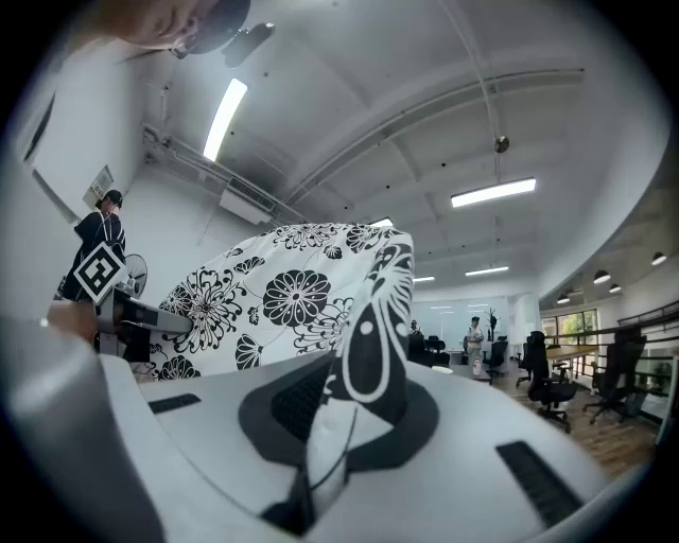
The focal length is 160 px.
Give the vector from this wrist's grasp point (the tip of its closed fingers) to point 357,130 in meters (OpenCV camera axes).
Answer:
(0.194, -1.979, 1.674)

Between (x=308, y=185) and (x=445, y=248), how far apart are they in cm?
383.0

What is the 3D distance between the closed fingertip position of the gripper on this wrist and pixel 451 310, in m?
4.53

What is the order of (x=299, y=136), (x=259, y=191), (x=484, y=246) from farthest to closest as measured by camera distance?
(x=484, y=246)
(x=259, y=191)
(x=299, y=136)

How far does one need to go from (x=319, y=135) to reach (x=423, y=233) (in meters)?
3.54

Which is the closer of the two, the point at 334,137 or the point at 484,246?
the point at 334,137

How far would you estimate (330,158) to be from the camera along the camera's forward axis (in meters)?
2.24

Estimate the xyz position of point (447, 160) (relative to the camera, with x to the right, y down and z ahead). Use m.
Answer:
(1.689, -1.798, 2.027)

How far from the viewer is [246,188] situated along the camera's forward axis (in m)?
2.34

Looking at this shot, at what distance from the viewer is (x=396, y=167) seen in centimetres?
236.5

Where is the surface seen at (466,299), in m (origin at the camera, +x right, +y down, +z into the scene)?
(3.093, 0.723, 3.421)

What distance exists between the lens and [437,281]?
12.783 feet

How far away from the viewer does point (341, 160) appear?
233.0 cm

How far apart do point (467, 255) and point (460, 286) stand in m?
0.89

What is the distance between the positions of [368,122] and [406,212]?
7.567 feet

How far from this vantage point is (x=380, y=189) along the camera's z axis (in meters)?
2.93

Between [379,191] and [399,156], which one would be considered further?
[379,191]

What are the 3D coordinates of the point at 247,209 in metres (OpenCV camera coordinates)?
(-1.628, -1.049, 2.390)

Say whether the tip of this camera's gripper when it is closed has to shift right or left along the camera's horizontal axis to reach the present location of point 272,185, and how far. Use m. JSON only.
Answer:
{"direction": "left", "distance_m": 1.427}

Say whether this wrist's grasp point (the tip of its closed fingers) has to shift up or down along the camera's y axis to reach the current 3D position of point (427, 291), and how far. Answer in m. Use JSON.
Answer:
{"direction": "down", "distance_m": 0.487}

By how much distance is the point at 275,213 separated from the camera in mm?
2676

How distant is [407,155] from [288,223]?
238.0 cm

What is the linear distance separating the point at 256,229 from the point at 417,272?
4068mm

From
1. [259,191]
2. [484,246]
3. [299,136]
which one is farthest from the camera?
[484,246]

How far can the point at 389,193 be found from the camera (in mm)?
3014

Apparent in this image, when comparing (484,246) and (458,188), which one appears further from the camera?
(484,246)

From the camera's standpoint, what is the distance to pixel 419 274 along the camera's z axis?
4186mm
